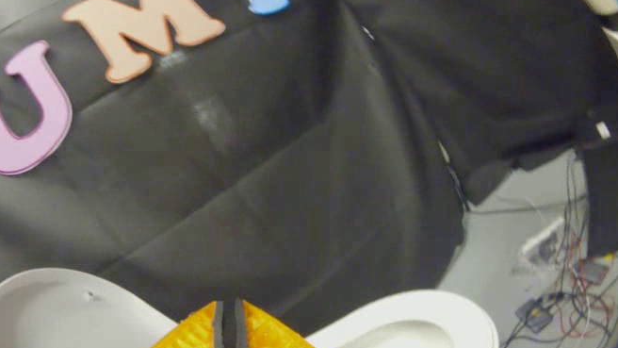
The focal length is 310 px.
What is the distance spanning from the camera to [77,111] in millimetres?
522

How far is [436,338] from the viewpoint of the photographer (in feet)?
1.195

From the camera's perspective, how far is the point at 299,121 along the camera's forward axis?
78.8 centimetres

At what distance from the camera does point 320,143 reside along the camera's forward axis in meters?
0.817

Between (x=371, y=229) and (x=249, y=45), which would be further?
(x=371, y=229)

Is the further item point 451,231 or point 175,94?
point 451,231

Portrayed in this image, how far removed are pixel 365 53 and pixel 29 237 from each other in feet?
3.637

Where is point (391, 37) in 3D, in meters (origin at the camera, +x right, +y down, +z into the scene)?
(0.319, -0.540, 0.967)

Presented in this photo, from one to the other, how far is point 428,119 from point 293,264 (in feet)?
2.431

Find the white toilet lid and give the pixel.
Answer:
(64, 324)

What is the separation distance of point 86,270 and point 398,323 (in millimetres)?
621

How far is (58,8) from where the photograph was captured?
462 millimetres

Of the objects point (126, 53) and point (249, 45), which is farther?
point (249, 45)

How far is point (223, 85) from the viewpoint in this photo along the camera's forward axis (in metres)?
0.688

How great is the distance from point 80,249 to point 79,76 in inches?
17.71

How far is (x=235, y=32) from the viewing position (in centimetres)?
70.4

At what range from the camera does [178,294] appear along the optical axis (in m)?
0.589

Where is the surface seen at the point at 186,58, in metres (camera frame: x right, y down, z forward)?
(-0.274, -0.319, 0.643)
